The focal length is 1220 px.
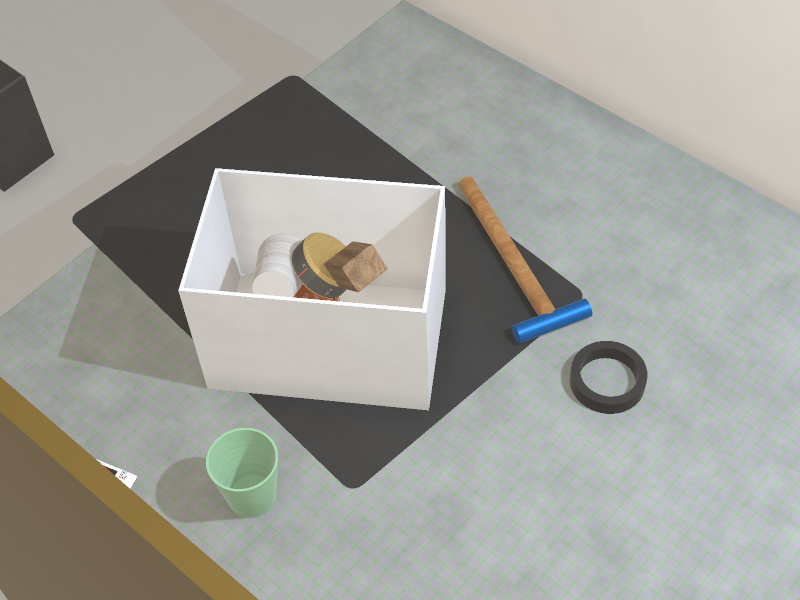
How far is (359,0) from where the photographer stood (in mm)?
3091

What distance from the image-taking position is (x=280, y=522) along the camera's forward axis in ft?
4.994

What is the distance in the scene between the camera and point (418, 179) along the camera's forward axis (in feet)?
6.088

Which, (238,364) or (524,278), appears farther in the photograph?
(524,278)

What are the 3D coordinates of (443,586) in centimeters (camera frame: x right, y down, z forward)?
(5.2, 34.4, 146.5)

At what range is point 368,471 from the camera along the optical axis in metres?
1.560

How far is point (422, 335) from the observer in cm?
147.4

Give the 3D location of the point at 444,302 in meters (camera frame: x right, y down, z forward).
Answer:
(0.063, 0.004, 1.716)

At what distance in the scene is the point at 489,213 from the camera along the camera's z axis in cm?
177.7

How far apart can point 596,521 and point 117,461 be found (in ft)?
2.024

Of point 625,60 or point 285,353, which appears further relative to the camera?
point 625,60

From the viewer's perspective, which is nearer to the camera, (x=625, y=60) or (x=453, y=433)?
(x=453, y=433)

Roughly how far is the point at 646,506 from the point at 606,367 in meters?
0.209

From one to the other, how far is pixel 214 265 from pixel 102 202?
33.8cm

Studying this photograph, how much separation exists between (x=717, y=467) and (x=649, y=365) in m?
0.170

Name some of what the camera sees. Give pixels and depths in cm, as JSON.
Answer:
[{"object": "block", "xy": [356, 266], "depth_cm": 149.1}]

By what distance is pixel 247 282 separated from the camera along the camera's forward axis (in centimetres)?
174.5

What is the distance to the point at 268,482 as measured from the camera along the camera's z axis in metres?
1.461
